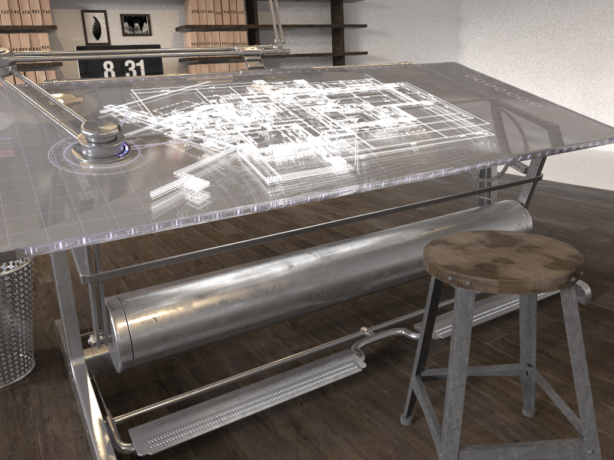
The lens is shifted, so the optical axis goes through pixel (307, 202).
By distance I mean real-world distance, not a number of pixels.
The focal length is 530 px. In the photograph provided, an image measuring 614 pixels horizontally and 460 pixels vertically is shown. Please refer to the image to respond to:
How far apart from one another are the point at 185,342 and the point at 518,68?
554cm

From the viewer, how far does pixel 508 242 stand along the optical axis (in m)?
1.17

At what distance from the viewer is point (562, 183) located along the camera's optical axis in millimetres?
3938

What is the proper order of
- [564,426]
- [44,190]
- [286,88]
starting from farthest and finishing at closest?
[286,88], [564,426], [44,190]

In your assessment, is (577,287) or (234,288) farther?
(577,287)

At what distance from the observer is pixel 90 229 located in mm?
1036

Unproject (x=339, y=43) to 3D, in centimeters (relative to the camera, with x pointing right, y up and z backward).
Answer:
(33, 166, -554)

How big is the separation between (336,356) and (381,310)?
50cm

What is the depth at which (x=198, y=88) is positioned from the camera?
1817mm

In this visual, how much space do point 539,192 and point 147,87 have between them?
2904 millimetres

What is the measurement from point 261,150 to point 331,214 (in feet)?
6.57

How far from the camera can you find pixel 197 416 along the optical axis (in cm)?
134

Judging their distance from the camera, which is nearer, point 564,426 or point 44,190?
point 44,190

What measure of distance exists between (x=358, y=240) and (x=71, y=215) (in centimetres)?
93

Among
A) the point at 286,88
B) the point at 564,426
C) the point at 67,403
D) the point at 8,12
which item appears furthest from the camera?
the point at 8,12

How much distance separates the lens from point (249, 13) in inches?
199

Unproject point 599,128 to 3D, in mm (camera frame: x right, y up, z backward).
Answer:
(1074, 271, -1947)

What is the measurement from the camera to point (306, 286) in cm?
156

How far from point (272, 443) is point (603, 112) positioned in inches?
199

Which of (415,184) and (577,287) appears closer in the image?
(577,287)

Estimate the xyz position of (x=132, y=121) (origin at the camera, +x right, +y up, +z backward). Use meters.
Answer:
(-0.50, 0.23, -1.51)

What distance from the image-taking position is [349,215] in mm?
3367

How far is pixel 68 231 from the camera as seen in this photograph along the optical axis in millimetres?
1022
